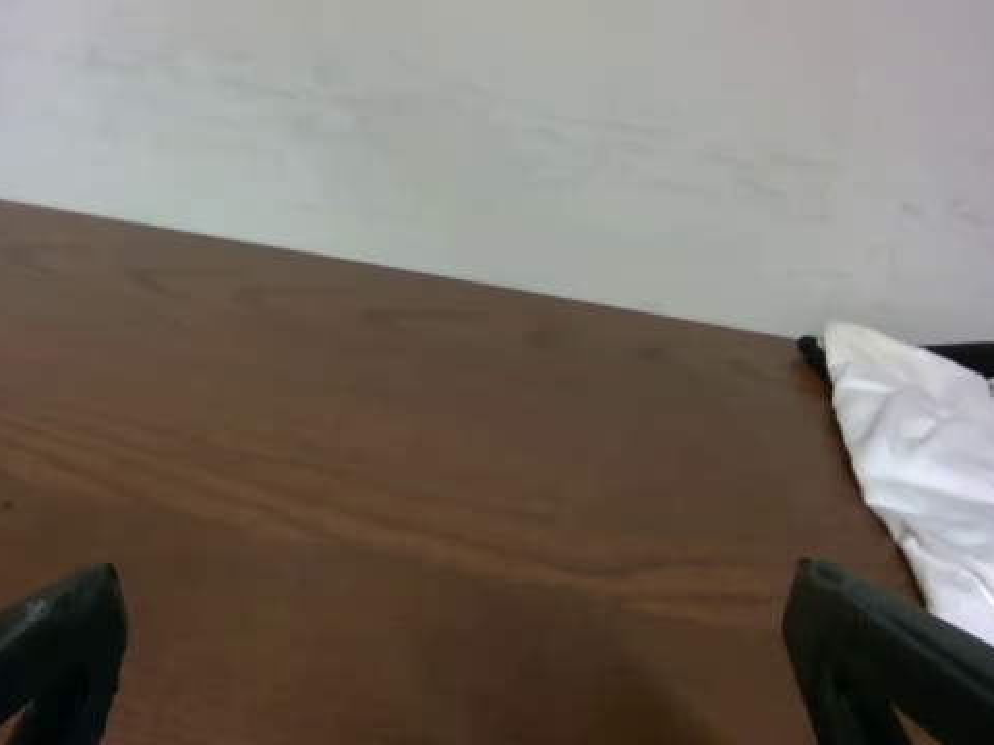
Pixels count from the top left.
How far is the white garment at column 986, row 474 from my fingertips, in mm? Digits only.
423

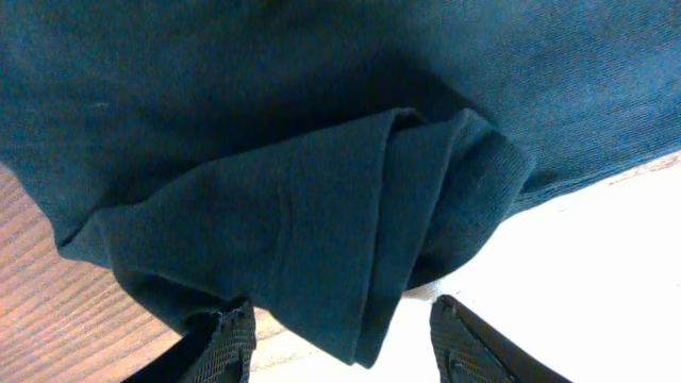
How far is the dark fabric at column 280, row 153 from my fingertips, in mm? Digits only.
47

